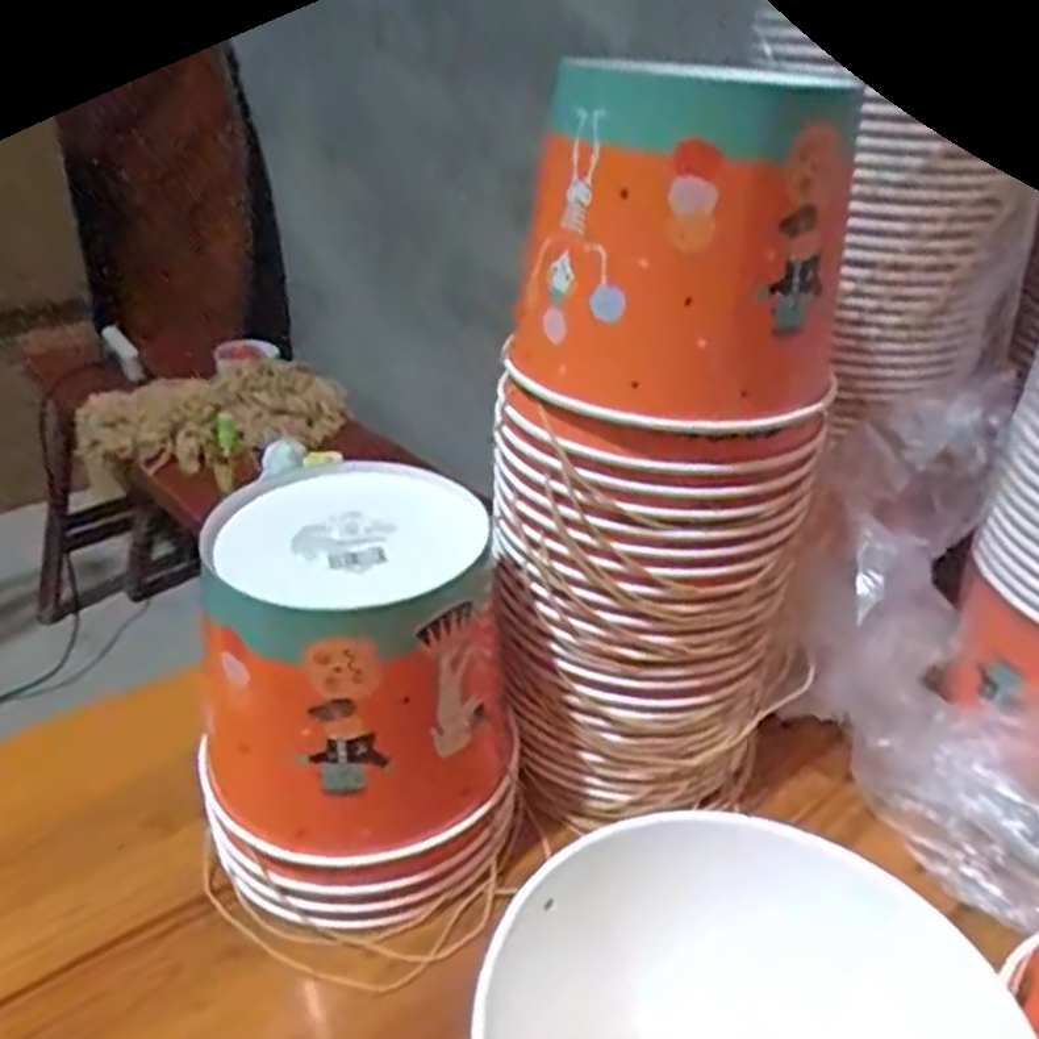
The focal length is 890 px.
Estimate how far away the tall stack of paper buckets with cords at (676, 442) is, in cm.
44.4
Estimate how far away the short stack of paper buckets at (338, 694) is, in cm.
44.2
